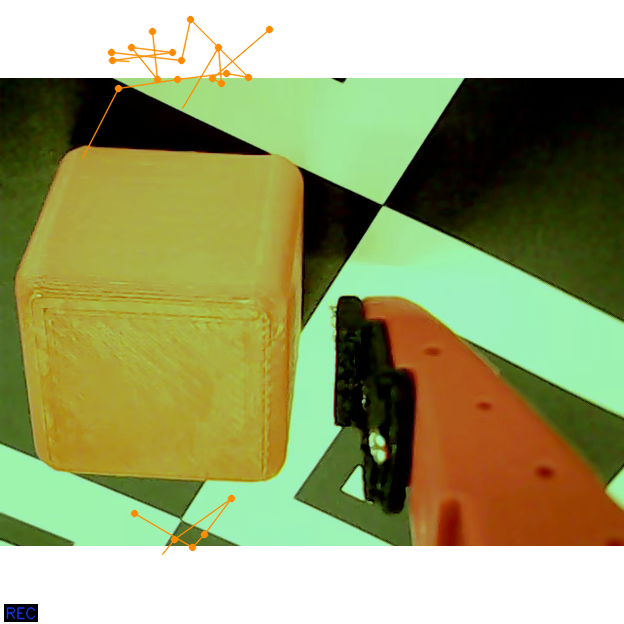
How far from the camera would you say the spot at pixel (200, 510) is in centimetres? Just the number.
7.5
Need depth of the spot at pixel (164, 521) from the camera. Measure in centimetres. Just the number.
7.6
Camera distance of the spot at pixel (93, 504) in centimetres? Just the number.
7.6
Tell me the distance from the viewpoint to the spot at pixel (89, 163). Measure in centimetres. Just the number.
5.1
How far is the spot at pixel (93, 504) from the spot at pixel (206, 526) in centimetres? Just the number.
1.4
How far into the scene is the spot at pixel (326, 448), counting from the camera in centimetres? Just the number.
7.0
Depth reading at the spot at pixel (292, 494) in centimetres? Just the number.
7.3
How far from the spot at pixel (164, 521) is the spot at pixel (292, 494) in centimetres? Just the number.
1.7
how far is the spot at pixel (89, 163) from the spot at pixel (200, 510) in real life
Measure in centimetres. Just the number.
4.4
